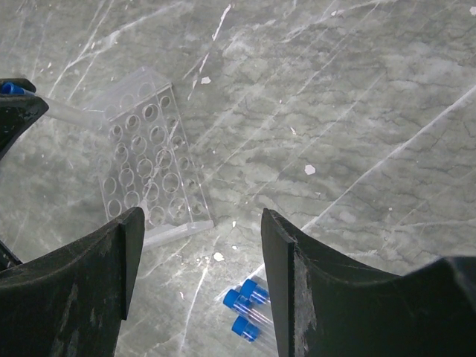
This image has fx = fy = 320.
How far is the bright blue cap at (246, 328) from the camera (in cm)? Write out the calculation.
Physical size ~ 1.9 cm
Edges: (234, 321), (257, 336)
Apparent size = sqrt((257 - 234)**2 + (336 - 321)**2) = 27 px
Depth = focal length * physical size / apparent size = 320 * 1.9 / 27 = 22.5 cm
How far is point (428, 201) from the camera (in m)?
0.189
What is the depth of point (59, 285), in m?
0.070
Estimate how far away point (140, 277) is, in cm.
27.9
